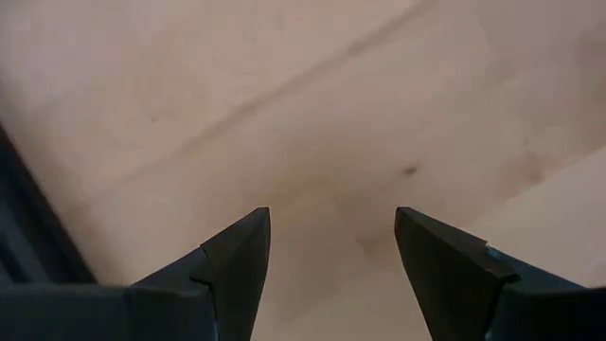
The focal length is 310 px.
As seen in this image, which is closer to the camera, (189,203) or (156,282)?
(156,282)

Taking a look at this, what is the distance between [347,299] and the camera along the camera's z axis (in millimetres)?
140

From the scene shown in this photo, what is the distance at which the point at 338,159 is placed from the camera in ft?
0.454

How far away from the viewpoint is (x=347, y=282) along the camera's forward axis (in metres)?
0.140

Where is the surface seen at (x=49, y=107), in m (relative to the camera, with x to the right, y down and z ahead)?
(-0.118, -0.031, 0.140)

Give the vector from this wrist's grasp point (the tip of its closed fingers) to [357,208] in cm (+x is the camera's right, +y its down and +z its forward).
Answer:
(1.3, -0.3, 2.9)

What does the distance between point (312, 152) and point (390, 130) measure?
0.036 metres

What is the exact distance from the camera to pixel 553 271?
13.7 cm

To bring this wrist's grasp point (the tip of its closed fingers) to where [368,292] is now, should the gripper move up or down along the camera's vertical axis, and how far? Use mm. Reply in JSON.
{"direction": "down", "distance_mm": 35}

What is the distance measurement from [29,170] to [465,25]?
0.210m

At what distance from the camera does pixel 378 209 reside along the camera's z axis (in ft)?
0.454

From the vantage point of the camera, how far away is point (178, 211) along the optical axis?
140 mm

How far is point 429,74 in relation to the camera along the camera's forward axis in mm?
137

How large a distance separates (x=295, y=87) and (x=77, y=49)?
0.335 ft

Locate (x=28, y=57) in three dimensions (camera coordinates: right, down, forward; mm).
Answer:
(-127, -54, 140)

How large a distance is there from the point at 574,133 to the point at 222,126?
0.521ft

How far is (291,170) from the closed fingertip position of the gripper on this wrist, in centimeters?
4.0

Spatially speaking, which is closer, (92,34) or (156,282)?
(156,282)

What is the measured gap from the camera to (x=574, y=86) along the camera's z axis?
0.446 ft

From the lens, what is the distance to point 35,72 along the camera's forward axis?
0.459 feet

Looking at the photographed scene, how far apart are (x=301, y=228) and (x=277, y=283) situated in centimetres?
2.8

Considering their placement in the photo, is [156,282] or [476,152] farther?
[476,152]

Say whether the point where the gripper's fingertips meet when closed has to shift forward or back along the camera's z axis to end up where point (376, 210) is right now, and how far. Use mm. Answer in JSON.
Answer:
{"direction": "forward", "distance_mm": 29}

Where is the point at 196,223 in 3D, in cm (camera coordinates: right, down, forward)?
(-5.0, 2.3, 14.0)

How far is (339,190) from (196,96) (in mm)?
78
